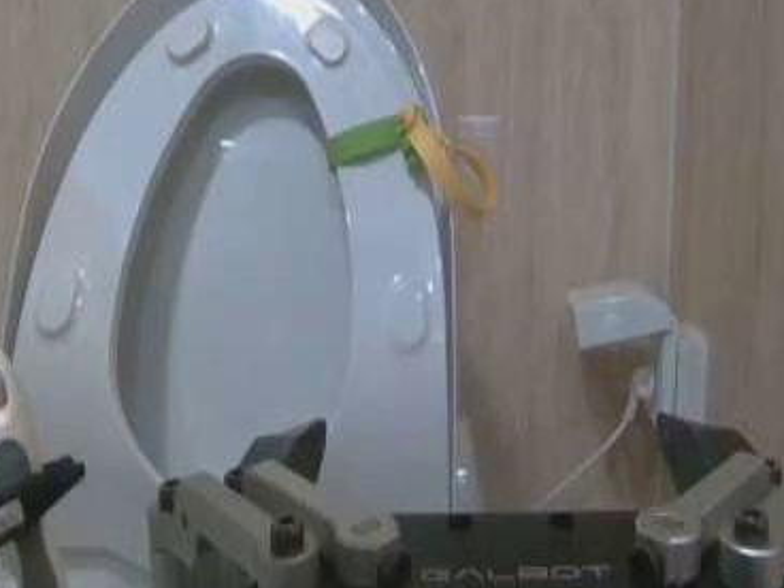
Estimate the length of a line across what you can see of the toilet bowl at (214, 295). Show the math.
True size ≈ 37.9 cm
Edge pixels: (7, 341), (450, 244)
Size in the image = √((450 − 7)² + (341 − 244)²) = 453 px
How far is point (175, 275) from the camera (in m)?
0.638
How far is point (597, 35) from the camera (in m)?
0.909
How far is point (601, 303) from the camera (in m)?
0.788
